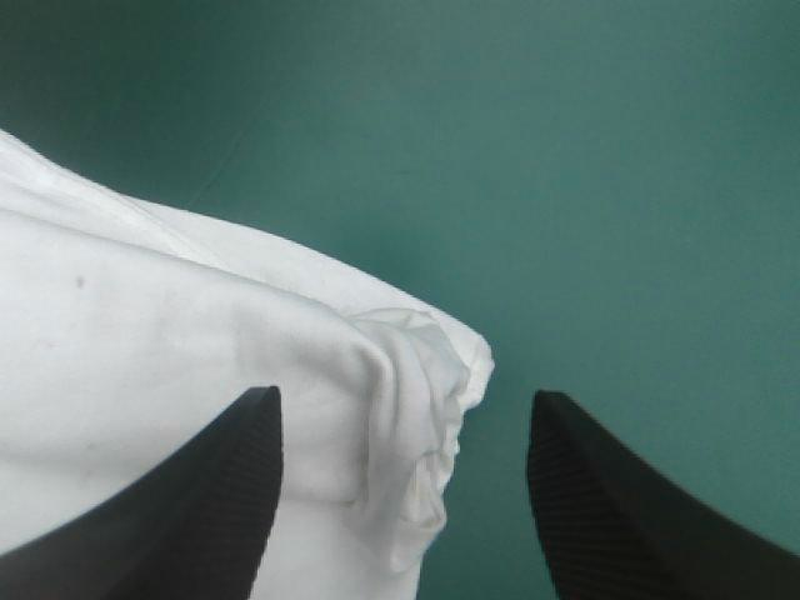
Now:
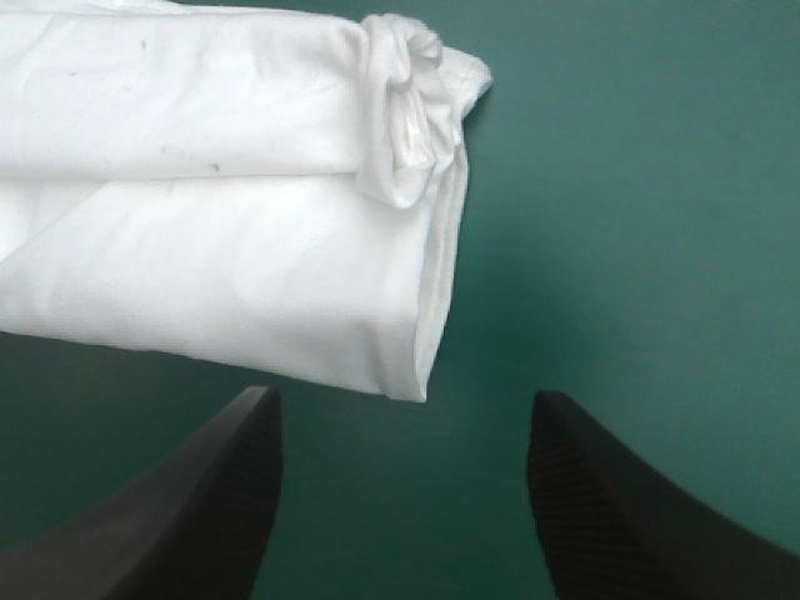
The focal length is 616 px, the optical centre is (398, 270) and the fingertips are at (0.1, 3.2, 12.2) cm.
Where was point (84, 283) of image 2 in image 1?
out of view
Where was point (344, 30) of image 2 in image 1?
[362, 351]
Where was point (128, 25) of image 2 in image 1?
[61, 247]
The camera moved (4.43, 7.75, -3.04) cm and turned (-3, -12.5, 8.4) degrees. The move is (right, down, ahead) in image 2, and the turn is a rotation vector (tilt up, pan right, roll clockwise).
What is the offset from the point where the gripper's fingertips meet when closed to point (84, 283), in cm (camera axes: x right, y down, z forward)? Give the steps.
In image 1: out of view, so can't triangulate
Depth by eye ≈ 20.8 cm
Right of the camera = (x - centre x) × depth / focal length = (84 - 398) × 20.8 / 616 = -10.6 cm
Down from the camera = (y - centre y) × depth / focal length = (283 - 270) × 20.8 / 616 = 0.4 cm
From the fingertips = (right, down, depth) - fingertips = (-10.6, 0.4, 20.8) - (0.1, 3.2, 12.2) = (-10.7, -2.8, 8.6) cm
Between the fingers? no
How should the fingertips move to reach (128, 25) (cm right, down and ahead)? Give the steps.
In image 1: (61, 247)
Lens distortion: small
With the camera's turn undone = (61, 247) rotated by (3, 12.5, -8.4) degrees = (217, 254)
Parallax in y = 254 - 25 = 229 px
Pixels from centre = 254 - 270 = -16 px
Depth = (focal length × move down - pixels from centre × move ahead) / parallax = (616 × 7.75 - (-16) × (-3.04)) / 229 = (4774 - 48.64) / 229 = 4725.36 / 229 = 20.6 cm
Right of the camera ≈ -8.9 cm
Down from the camera ≈ -8.1 cm
From the fingertips = (right, down, depth) - fingertips = (-8.9, -8.1, 20.6) - (0.1, 3.2, 12.2) = (-9.0, -11.3, 8.4) cm
Between the fingers? no
